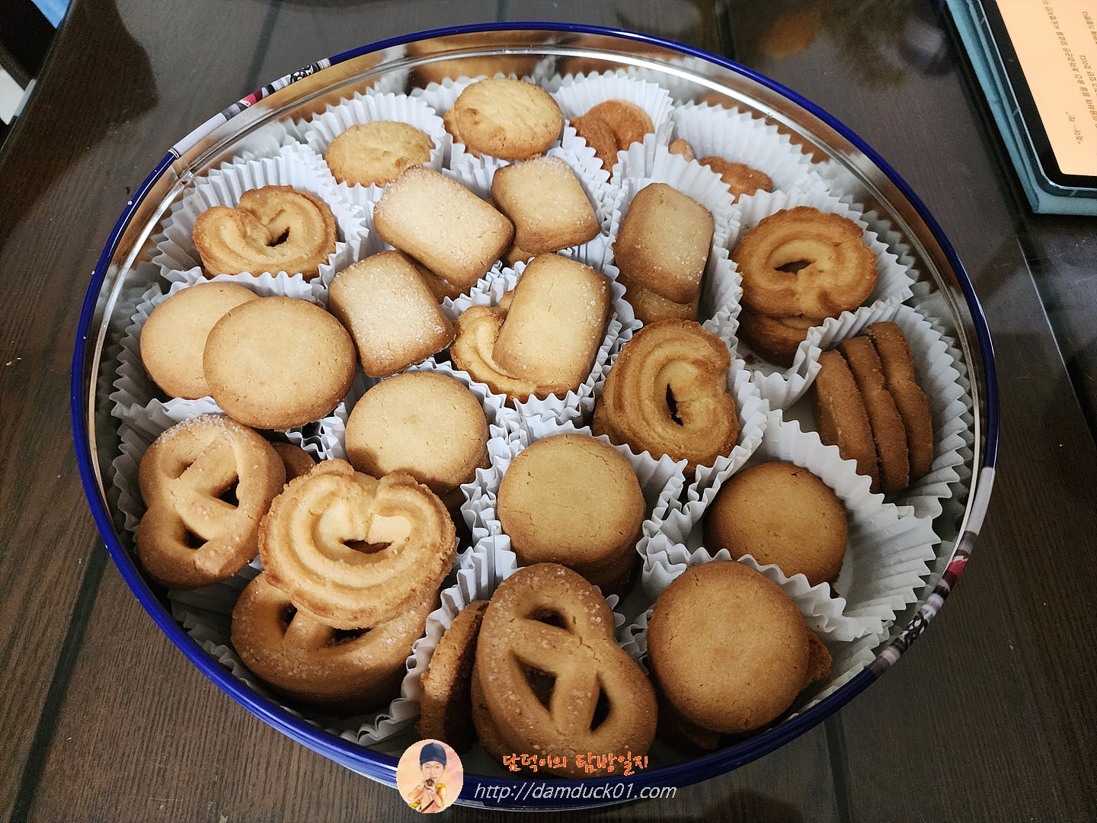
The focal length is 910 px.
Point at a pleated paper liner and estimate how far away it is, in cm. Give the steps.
Position in the image: (865, 558)
Edges: (662, 517), (932, 561)
Apparent size = sqrt((932 - 662)^2 + (561 - 517)^2) = 274 px
Physical size ≈ 7.8 cm
Distance = focal length * physical size / apparent size = 910 * 7.8 / 274 = 25.9 cm
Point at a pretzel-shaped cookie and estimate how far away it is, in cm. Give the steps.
Position in the image: (564, 662)
Edges: (505, 581), (612, 750)
Apparent size = sqrt((612 - 505)^2 + (750 - 581)^2) = 200 px
Physical size ≈ 4.7 cm
Distance = focal length * physical size / apparent size = 910 * 4.7 / 200 = 21.4 cm
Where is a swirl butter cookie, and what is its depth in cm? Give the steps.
Position in the image: (267, 234)
Edges: (194, 241), (334, 227)
Apparent size = sqrt((334 - 194)^2 + (241 - 227)^2) = 141 px
Physical size ≈ 4.6 cm
Distance = focal length * physical size / apparent size = 910 * 4.6 / 141 = 29.7 cm
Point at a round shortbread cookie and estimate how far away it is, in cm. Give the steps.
Position in the image: (727, 646)
Edges: (685, 571), (768, 721)
Apparent size = sqrt((768 - 685)^2 + (721 - 571)^2) = 171 px
Physical size ≈ 4.2 cm
Distance = focal length * physical size / apparent size = 910 * 4.2 / 171 = 22.4 cm
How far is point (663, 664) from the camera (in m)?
0.227
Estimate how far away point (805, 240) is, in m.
0.300
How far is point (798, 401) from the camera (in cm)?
29.6
